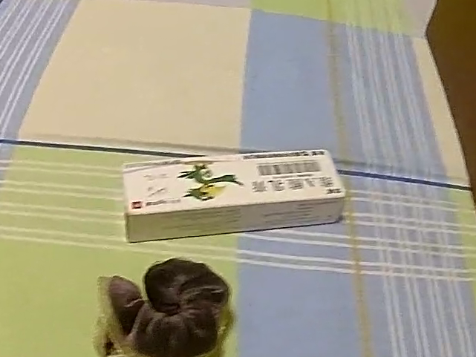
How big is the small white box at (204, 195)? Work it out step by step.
Actual size ≈ 12.5 cm
Opposite edges: (124, 203), (341, 182)
Size in the image = sqrt((341 - 124)^2 + (203 - 182)^2) = 218 px
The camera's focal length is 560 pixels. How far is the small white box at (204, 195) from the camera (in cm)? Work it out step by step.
Depth = focal length * actual size / size in the image = 560 * 12.5 / 218 = 32.1 cm
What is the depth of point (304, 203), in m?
0.310
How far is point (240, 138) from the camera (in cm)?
36.1
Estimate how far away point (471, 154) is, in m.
0.360
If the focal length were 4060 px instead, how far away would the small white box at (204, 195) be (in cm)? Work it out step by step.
Depth = focal length * actual size / size in the image = 4060 * 12.5 / 218 = 232.8 cm
